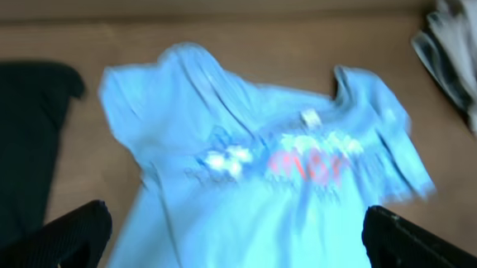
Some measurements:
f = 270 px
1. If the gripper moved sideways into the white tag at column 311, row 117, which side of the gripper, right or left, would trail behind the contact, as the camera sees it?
Left.
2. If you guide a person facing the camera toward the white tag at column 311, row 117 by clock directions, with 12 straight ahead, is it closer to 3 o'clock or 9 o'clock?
9 o'clock.
